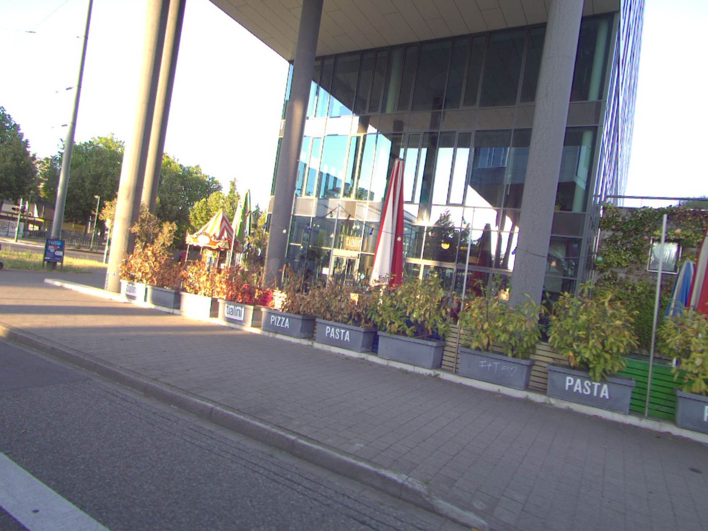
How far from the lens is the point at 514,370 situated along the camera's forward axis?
19.9ft

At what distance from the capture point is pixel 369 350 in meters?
7.59

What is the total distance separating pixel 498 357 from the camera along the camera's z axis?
6136 millimetres

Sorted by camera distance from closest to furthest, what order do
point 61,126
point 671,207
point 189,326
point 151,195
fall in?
1. point 189,326
2. point 151,195
3. point 671,207
4. point 61,126

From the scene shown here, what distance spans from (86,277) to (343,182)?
10.6 metres

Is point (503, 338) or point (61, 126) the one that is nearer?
point (503, 338)

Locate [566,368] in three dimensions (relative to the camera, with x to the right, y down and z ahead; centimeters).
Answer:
(282, 132, 568)

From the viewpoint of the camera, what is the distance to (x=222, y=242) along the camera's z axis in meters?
12.5

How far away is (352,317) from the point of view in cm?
805

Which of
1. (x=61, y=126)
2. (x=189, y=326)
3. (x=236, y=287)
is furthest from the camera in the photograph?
(x=61, y=126)

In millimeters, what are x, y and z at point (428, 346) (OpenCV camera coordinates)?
(1160, 1221, 6728)

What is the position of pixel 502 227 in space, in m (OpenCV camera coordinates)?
(5.10, -1.26, 14.89)

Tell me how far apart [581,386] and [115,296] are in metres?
10.7

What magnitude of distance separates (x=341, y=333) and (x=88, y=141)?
2921 inches

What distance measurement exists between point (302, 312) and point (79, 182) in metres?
61.8

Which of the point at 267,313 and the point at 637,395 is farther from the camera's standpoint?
the point at 267,313

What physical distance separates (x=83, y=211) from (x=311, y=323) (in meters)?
64.1

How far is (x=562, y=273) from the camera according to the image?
671 inches

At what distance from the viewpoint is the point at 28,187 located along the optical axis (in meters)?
51.9

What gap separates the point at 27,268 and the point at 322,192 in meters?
11.8

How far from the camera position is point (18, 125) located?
52841 mm

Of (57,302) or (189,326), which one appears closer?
(189,326)

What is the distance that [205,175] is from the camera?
250ft
